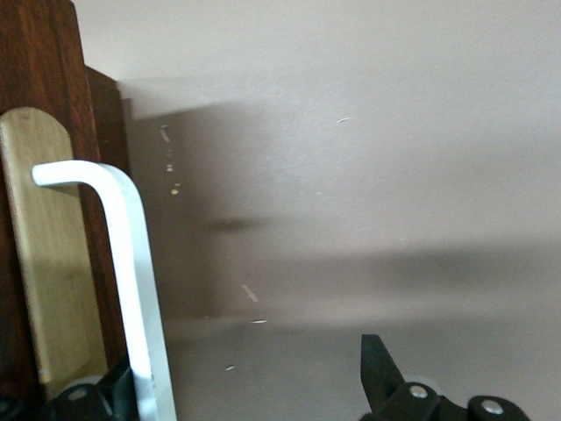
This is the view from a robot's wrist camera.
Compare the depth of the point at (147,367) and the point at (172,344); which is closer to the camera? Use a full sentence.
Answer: Checking the point at (147,367) against the point at (172,344), the one with less depth is the point at (147,367).
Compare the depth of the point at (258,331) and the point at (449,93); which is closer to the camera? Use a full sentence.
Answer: Checking the point at (258,331) against the point at (449,93), the one with less depth is the point at (449,93).
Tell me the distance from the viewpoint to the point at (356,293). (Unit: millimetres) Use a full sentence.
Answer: The range from the camera to the point at (356,293) is 255 millimetres.
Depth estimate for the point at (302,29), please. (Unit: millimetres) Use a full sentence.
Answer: The point at (302,29) lies at roughly 245 millimetres from the camera.
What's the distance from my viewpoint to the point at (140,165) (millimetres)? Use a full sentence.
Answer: In camera coordinates, the point at (140,165) has a depth of 274 millimetres.
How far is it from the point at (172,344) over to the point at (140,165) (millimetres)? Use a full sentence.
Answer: The distance of the point at (172,344) from the point at (140,165) is about 150 millimetres.
